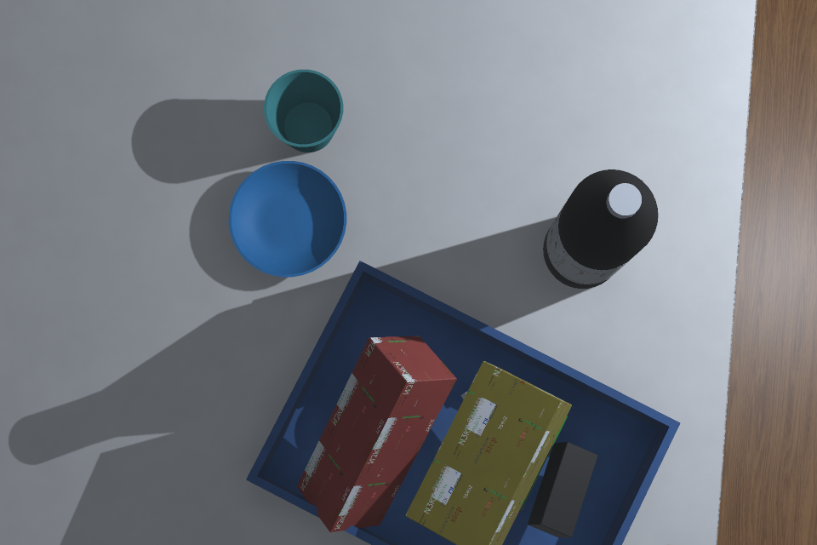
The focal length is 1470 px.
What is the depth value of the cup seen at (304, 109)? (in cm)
166
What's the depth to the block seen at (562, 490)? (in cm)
153
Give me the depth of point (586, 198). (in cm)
139
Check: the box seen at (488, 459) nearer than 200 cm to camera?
Yes
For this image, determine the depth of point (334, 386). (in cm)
162
